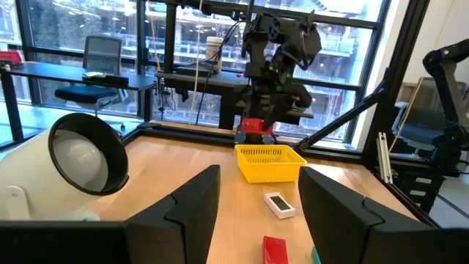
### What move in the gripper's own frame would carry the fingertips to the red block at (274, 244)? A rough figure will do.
Right 5 cm; down 22 cm; forward 18 cm.

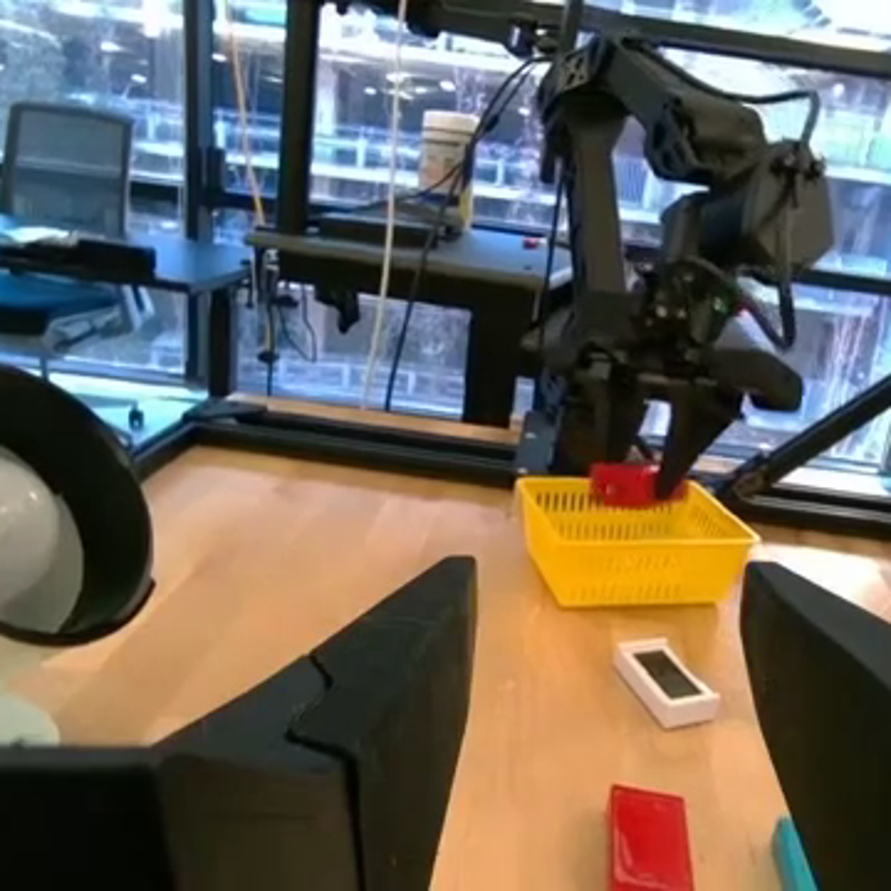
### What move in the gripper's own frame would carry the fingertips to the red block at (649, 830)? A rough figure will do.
Right 4 cm; down 22 cm; forward 17 cm.

